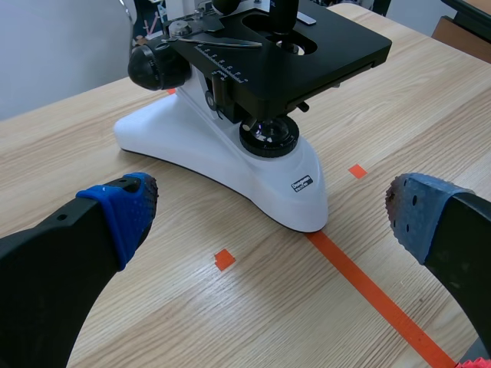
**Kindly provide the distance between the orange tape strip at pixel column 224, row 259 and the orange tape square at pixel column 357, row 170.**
21.5 cm.

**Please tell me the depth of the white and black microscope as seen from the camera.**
21.2 cm.

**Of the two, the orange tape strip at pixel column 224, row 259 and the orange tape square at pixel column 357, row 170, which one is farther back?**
The orange tape square.

